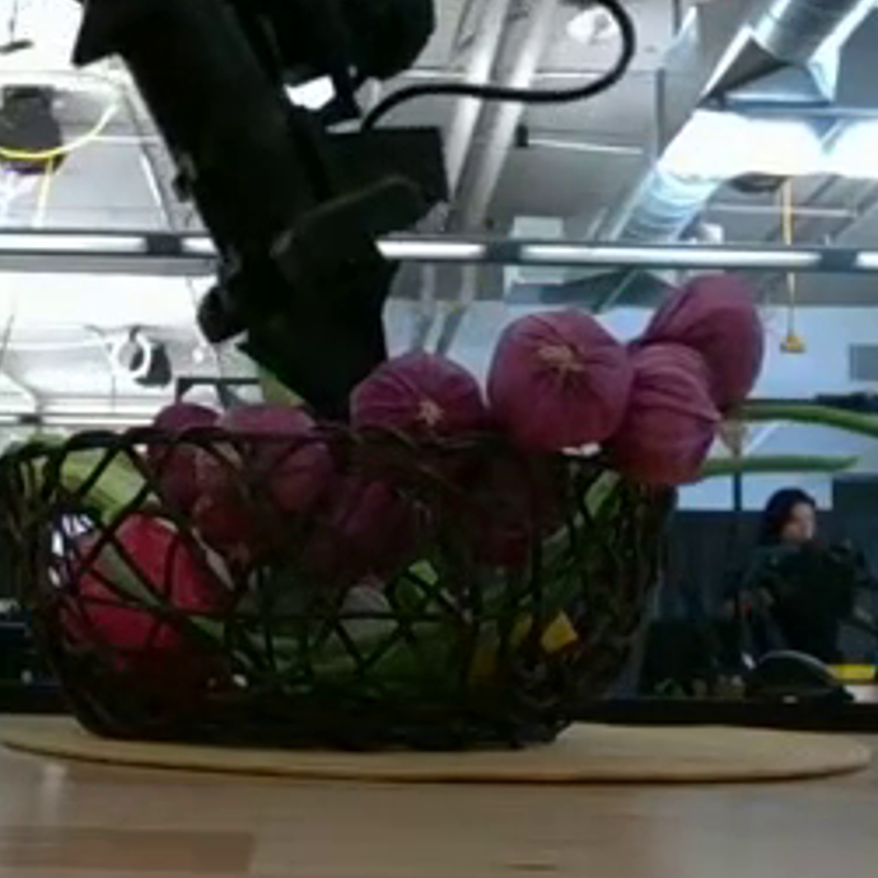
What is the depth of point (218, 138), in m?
0.477
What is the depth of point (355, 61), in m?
0.515
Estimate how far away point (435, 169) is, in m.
0.504
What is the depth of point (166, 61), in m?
0.474
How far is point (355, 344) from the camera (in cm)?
49.3
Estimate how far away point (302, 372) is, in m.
0.534
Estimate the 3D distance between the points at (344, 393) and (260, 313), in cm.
7.0
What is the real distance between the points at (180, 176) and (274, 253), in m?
0.098
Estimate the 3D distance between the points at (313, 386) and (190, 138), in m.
0.122
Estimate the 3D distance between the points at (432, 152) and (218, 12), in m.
0.108
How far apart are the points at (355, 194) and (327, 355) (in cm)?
8.1
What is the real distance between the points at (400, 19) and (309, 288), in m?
0.142
